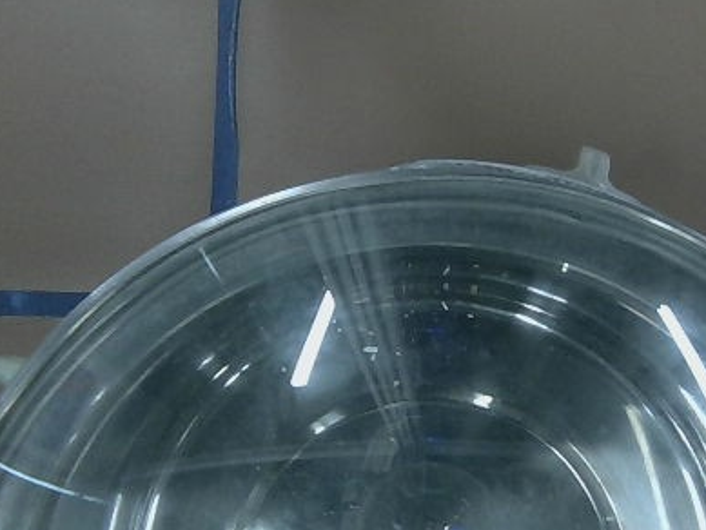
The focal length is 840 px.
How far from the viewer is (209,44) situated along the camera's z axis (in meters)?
0.349

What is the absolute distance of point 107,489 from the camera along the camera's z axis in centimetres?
22.8

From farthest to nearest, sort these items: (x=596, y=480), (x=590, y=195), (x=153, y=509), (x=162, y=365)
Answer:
1. (x=596, y=480)
2. (x=153, y=509)
3. (x=162, y=365)
4. (x=590, y=195)

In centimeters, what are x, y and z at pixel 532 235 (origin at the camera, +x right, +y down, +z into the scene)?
(4.5, -0.8, 20.9)

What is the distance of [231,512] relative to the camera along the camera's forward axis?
0.900ft

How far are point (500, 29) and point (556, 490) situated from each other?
0.598 feet

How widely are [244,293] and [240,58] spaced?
0.159 meters

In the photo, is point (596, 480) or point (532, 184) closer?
point (532, 184)

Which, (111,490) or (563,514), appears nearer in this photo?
(111,490)

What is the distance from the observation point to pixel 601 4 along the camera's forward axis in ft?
1.113

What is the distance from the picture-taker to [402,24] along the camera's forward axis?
1.131 feet

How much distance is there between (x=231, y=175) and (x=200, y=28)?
60 mm

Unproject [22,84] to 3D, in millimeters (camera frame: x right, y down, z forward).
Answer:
(-130, -71, 353)

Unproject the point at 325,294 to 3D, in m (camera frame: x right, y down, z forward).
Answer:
(-0.007, 0.008, 0.233)

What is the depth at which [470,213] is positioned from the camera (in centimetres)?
20.7

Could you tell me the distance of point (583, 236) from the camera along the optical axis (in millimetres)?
206

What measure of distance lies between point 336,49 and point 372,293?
0.143 meters

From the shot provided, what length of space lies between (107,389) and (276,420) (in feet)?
0.238

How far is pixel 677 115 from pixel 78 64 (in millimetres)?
239

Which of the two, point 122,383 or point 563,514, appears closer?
point 122,383

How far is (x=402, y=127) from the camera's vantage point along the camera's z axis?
13.38 inches

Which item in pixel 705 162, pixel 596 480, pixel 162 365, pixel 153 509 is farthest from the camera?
pixel 705 162

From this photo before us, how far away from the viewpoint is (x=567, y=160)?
0.333m
